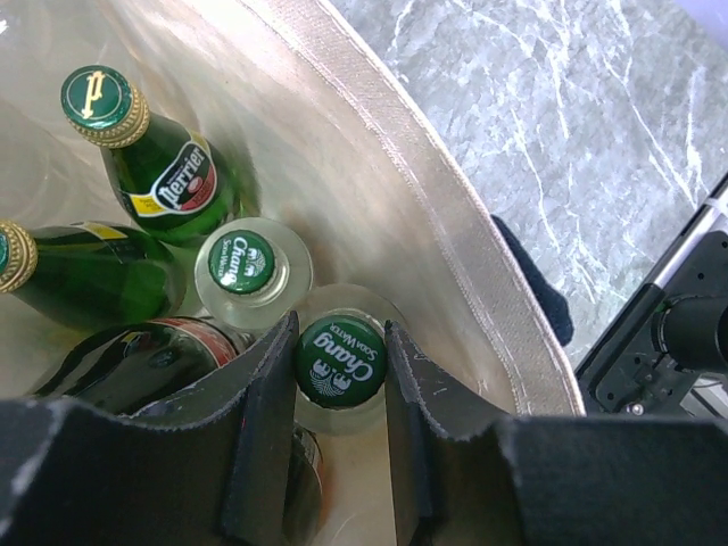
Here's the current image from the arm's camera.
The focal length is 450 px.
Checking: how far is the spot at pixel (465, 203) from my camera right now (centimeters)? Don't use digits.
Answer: Thirteen centimetres
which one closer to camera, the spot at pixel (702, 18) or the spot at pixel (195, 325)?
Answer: The spot at pixel (195, 325)
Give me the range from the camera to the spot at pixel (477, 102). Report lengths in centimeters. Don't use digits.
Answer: Thirty-nine centimetres
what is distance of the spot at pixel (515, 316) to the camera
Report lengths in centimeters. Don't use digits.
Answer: Twelve centimetres
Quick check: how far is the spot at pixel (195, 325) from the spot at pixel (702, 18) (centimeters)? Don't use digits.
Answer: Fifty-five centimetres
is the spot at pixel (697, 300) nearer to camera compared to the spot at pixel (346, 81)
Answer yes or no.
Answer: No
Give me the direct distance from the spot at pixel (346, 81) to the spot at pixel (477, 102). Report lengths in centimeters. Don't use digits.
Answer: Thirty centimetres
